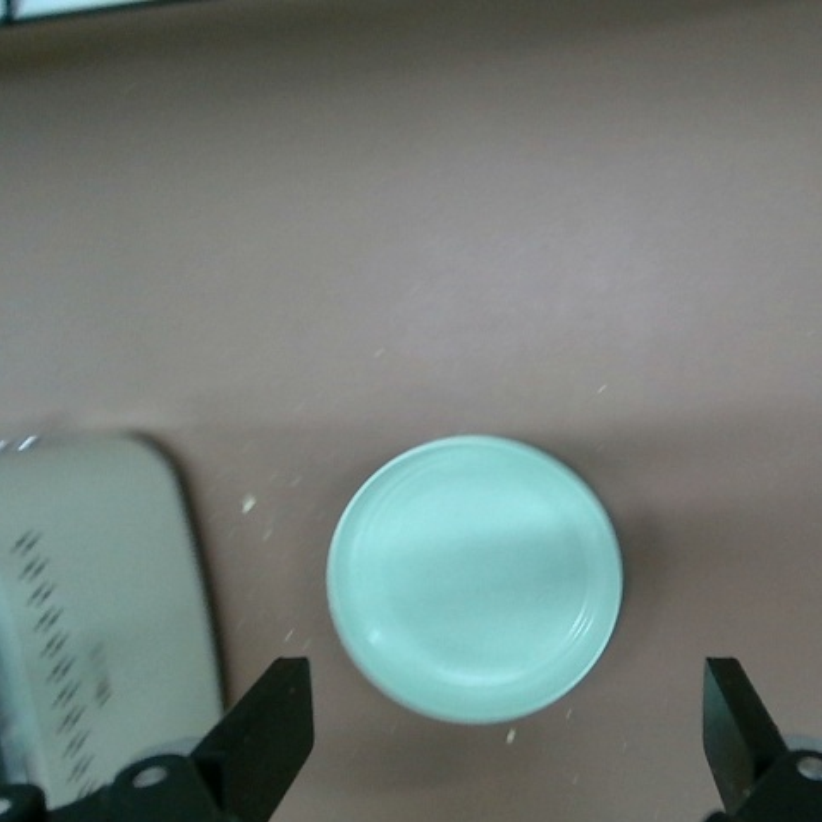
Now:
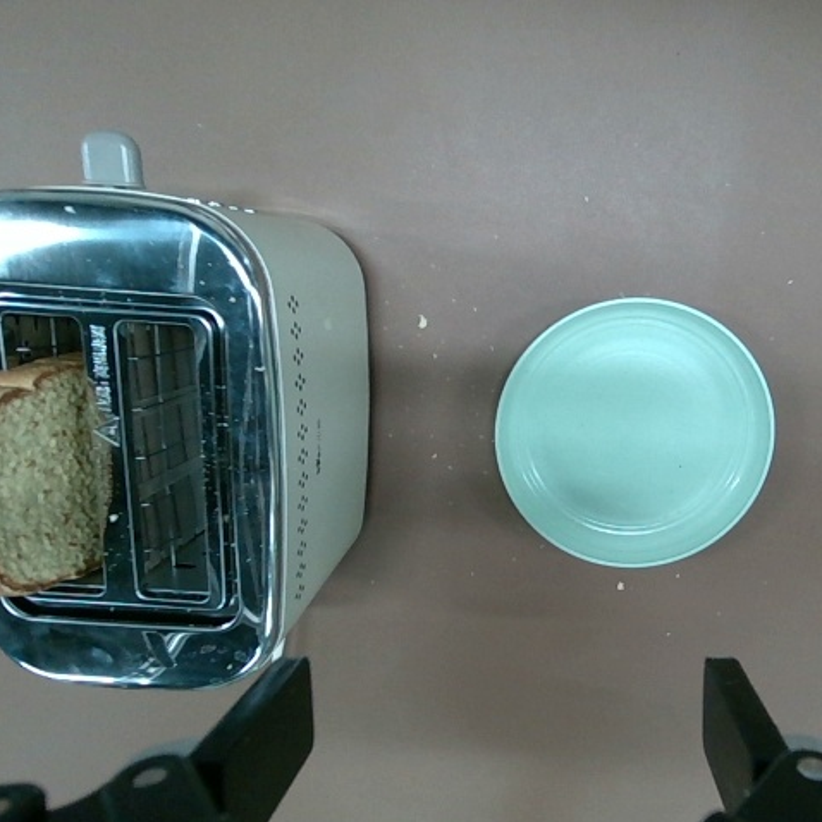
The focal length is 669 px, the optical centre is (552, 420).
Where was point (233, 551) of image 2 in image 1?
out of view
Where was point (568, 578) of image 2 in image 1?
[455, 737]
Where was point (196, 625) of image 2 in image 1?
out of view
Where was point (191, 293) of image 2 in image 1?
out of view
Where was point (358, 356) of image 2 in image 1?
[170, 558]
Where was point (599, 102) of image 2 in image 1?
[369, 259]
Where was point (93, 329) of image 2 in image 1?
out of view
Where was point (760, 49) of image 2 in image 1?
[512, 176]
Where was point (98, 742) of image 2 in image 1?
out of view
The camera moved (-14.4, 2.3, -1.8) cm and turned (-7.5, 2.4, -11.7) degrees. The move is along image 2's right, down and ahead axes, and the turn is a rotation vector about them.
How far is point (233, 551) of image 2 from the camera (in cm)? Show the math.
Same point in image 1: out of view, so can't triangulate
Depth ≈ 32.9 cm
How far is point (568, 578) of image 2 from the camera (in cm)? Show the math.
Same point in image 1: (455, 737)
Lens distortion: small
Without the rotation = (455, 737) rotated by (7.5, -2.4, 11.7) degrees = (381, 611)
Shift in x = 381 - 568 = -187 px
Pixels from centre = 381 - 552 = -171 px
Depth = (focal length * move right - pixels from centre * move ahead) / shift = (669 * (-14.4) - (-171) * (-1.8)) / (-187) = (-9633.6 - 307.8) / (-187) = -9941.4 / (-187) = 53.2 cm
